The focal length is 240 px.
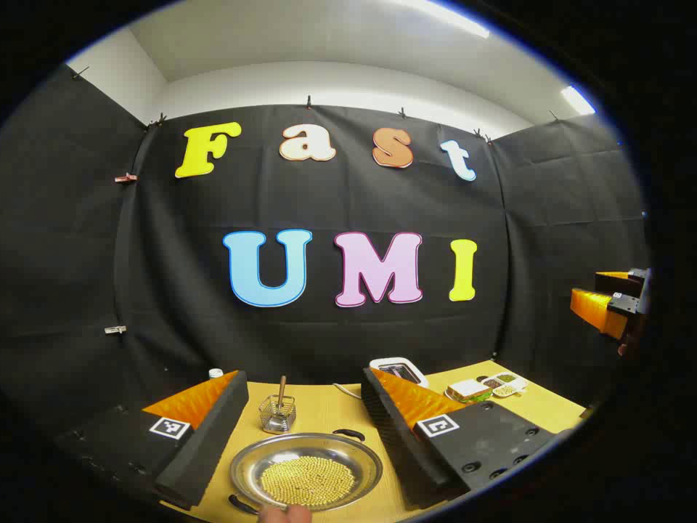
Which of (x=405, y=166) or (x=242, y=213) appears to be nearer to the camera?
(x=242, y=213)

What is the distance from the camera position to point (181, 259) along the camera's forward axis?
0.733m

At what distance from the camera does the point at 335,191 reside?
0.879 meters

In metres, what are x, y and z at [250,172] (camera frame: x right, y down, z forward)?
(-0.373, -0.405, 0.809)

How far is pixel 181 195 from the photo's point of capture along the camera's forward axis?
0.741 meters

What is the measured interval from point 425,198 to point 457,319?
62.7 centimetres

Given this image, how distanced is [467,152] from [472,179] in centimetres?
18.5

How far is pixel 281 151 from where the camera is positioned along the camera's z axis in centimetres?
83.9

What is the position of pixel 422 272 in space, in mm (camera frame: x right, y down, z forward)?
(310, 47, 941)

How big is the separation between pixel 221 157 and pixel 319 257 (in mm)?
630

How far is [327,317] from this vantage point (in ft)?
2.835

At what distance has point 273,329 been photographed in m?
0.819

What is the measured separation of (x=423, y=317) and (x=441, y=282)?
184 mm

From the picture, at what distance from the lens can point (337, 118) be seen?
2.963 feet

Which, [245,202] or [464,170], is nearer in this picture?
[245,202]

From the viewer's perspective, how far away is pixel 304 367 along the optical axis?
84.4 cm
